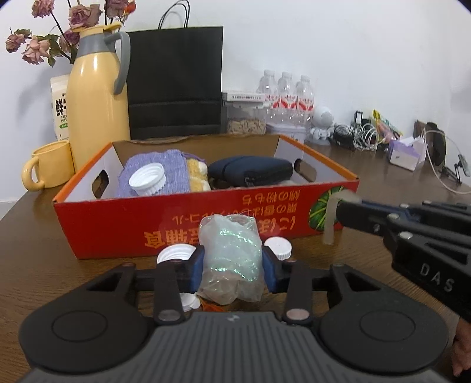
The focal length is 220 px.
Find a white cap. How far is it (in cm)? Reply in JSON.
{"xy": [147, 178], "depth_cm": 21.3}
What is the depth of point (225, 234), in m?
0.141
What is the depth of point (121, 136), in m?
0.390
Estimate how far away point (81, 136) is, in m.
0.335
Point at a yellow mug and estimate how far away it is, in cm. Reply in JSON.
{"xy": [50, 165], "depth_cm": 31.4}
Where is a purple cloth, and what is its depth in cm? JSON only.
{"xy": [174, 165], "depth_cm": 25.5}
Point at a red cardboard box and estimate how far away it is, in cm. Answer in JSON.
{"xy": [118, 224], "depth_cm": 17.5}
